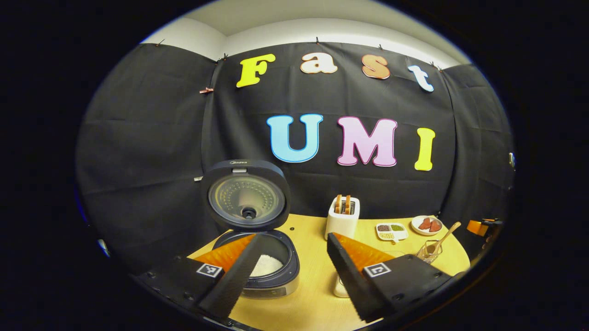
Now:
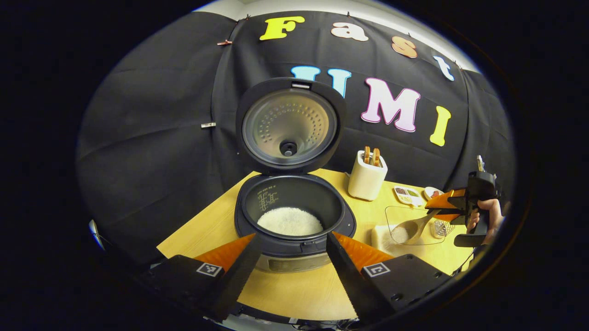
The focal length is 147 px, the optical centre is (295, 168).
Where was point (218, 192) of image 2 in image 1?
[213, 236]
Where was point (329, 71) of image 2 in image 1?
[301, 117]
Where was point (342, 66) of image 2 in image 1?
[313, 109]
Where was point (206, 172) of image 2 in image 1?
[203, 218]
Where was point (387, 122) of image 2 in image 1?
[365, 162]
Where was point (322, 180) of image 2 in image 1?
[283, 234]
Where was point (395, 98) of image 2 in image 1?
[370, 134]
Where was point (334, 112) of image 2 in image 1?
[277, 186]
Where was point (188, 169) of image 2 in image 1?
[186, 216]
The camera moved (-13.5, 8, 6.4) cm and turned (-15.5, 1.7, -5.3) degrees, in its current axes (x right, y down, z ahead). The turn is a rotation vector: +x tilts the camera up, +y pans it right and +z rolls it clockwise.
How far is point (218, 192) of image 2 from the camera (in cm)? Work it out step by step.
In image 1: (213, 236)
Lens distortion: too large to triangulate
Depth ≈ 97.5 cm
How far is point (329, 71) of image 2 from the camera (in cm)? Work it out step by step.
In image 1: (301, 117)
Lens distortion: too large to triangulate
Depth ≈ 62.4 cm
